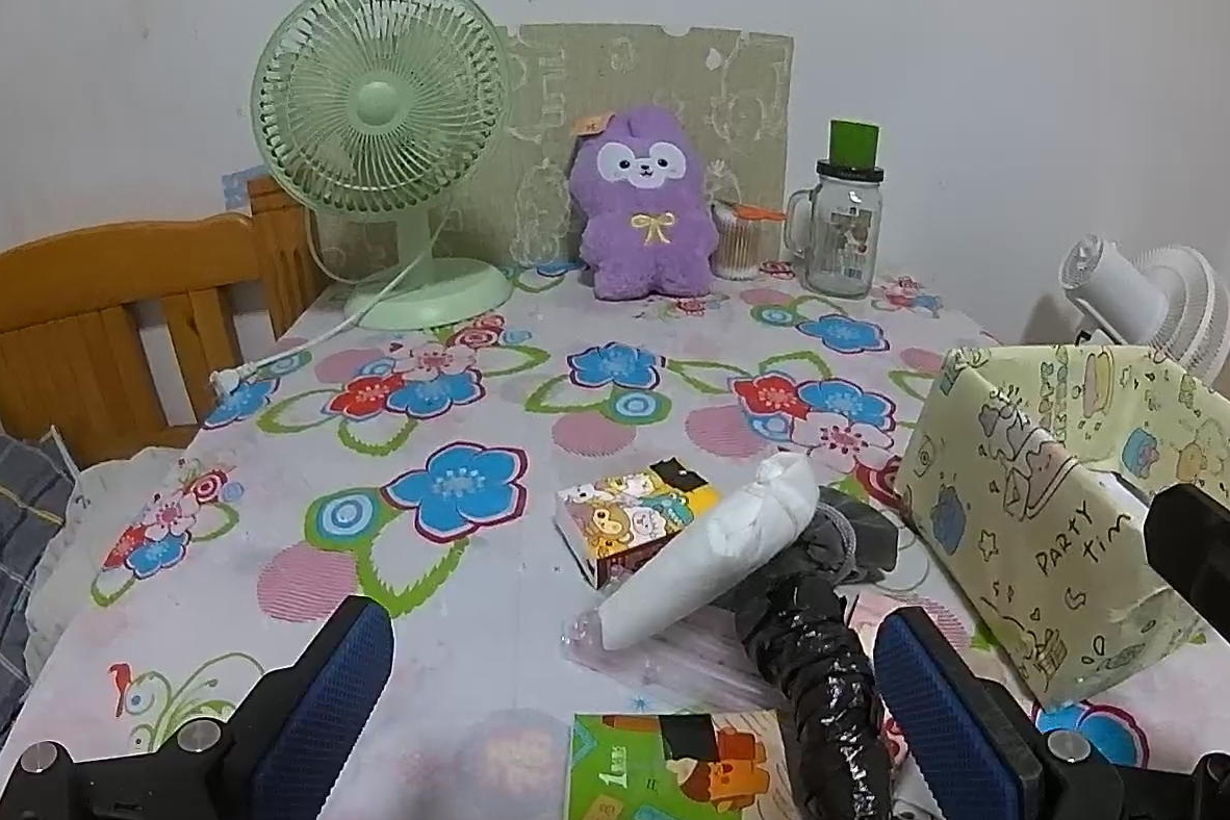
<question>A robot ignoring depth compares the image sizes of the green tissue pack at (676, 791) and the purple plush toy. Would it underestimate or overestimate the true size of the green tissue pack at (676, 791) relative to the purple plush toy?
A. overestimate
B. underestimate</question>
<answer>A</answer>
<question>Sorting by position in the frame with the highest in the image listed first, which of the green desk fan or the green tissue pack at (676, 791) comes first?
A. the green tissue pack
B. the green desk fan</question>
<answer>B</answer>
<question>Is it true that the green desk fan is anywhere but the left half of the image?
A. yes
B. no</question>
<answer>B</answer>
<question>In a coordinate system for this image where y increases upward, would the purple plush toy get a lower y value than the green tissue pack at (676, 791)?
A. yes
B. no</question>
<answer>B</answer>
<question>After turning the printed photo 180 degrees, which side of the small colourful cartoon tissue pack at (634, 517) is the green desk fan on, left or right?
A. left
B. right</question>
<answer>B</answer>
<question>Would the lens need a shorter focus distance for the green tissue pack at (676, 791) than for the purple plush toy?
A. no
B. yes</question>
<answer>B</answer>
